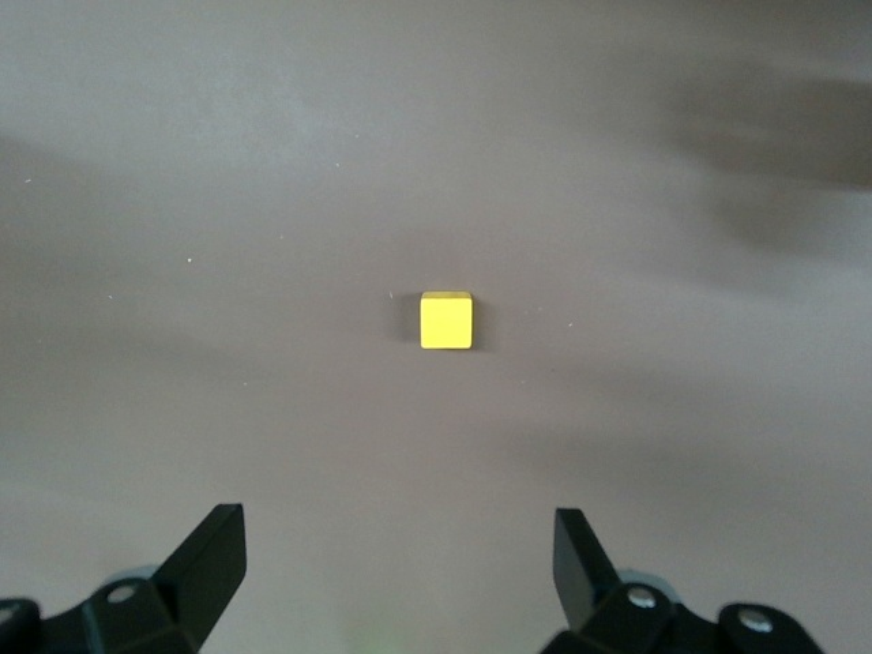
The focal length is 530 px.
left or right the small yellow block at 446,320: right
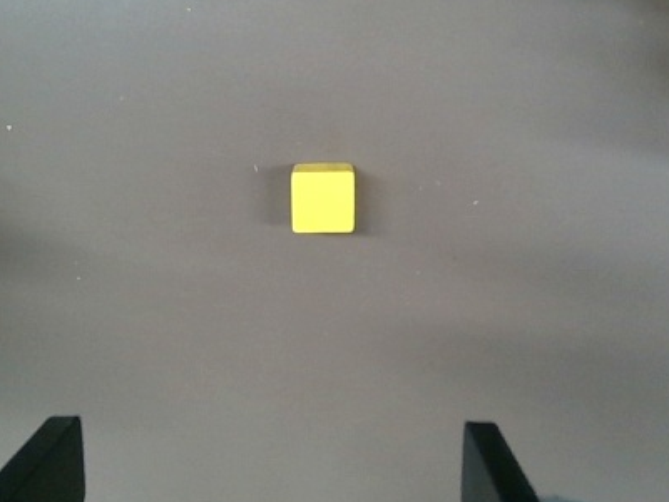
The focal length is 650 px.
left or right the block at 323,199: right
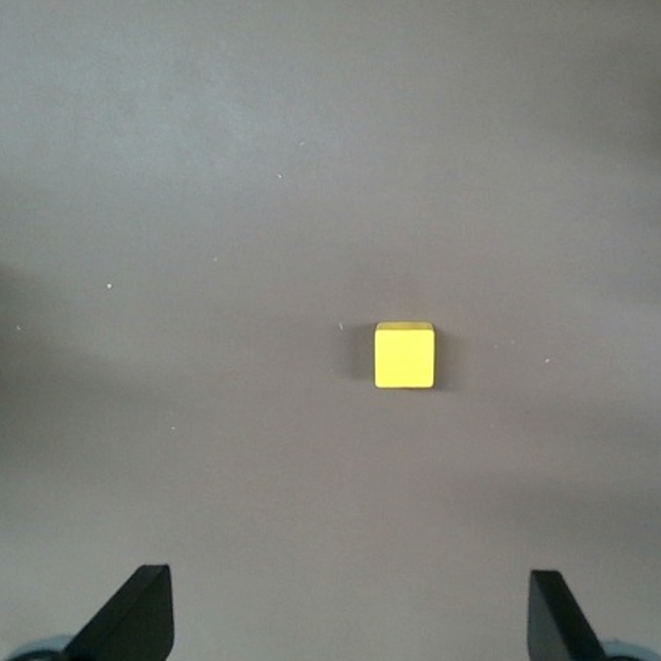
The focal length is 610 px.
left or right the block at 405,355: right
